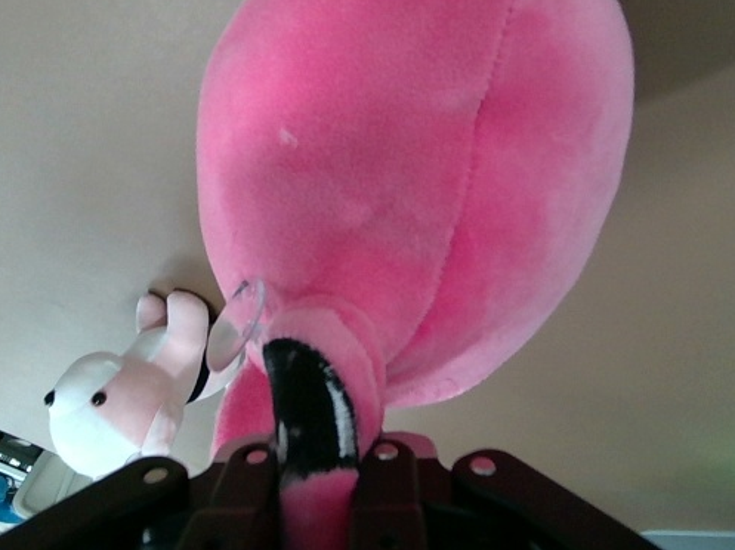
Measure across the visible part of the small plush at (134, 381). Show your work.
Real size ~ 9.4 cm
Edge pixels: (106, 351), (178, 427)
Size in the image = sqrt((178 - 106)**2 + (427 - 351)**2) = 105 px
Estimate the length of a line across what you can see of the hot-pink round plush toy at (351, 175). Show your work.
Real size ~ 11.3 cm
Edge pixels: (214, 53), (529, 334)
Size in the image = sqrt((529 - 214)**2 + (334 - 53)**2) = 422 px
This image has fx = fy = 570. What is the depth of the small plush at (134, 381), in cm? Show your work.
Depth = focal length * real size / size in the image = 570 * 9.4 / 105 = 51.0 cm
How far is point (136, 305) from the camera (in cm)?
62.6
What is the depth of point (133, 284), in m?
0.587
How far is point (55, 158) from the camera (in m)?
0.449
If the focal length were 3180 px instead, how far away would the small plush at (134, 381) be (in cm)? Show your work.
Depth = focal length * real size / size in the image = 3180 * 9.4 / 105 = 284.7 cm
